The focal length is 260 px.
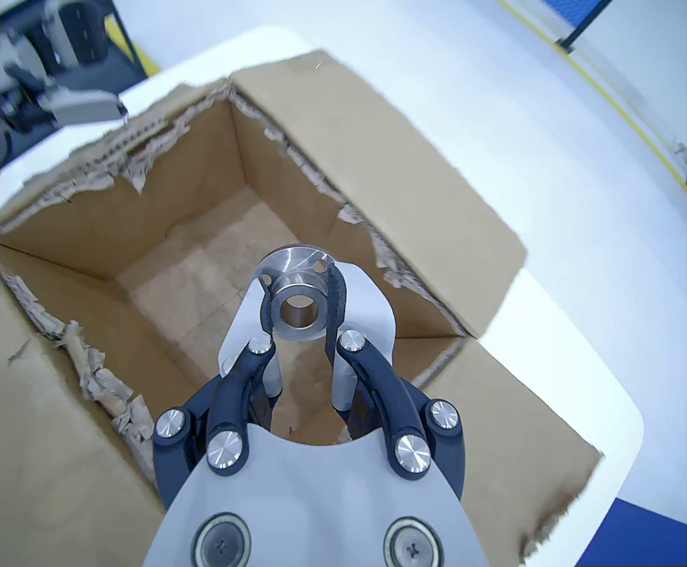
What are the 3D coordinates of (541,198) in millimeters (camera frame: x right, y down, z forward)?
(1130, -424, 1233)

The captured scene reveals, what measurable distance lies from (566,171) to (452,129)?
2.366 feet

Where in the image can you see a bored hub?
[296,305]

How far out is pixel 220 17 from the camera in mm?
1239

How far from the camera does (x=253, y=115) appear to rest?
0.22 metres

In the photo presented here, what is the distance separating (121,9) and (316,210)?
6.368 ft

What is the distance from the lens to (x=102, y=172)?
202mm

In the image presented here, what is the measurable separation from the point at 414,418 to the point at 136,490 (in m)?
0.18

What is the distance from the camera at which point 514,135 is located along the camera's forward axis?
1295mm

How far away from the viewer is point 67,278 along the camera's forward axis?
233mm

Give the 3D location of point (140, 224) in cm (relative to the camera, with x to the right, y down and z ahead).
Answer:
(-19.6, -6.0, 27.7)

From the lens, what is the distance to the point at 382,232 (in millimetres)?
201

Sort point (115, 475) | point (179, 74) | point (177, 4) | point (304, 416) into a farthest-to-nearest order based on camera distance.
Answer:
1. point (177, 4)
2. point (179, 74)
3. point (304, 416)
4. point (115, 475)

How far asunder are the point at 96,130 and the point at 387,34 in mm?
1667

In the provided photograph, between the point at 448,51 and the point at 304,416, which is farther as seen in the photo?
the point at 448,51

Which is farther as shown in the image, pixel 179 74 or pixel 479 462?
pixel 179 74

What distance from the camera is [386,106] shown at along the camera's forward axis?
0.773 ft

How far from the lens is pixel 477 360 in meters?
0.19
